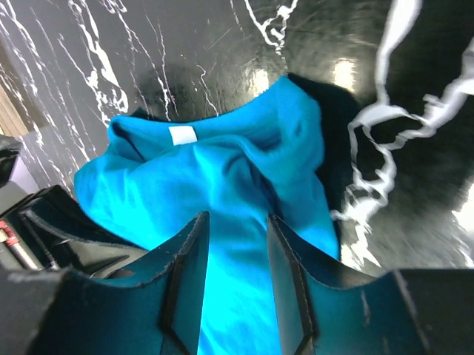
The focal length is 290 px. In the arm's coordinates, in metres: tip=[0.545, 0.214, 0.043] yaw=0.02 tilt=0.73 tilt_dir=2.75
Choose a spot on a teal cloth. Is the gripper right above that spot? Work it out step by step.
Teal cloth: pixel (250, 164)
Going straight down, the gripper lands at: (240, 214)
Gap right in the image: about -0.003 m
Gap up in the image: about 0.024 m
Image right, in the arm's axes = (cos(yaw), sin(yaw)) = (cos(0.02), sin(0.02)) = (1.000, 0.020)
Image up, in the arm's axes = (-sin(yaw), cos(yaw)) = (-0.020, 1.000)
Move = gap right * image right + gap up * image up = -0.003 * (1.000, 0.020) + 0.024 * (-0.020, 1.000) = (-0.003, 0.024) m
Goal = tip + move = (0.545, 0.214) + (-0.003, 0.024) = (0.542, 0.238) m
Distance to move = sqrt((-0.003)^2 + 0.024^2) = 0.024 m
Lined up (within 0.02 m)? 0.024 >= 0.02, so no
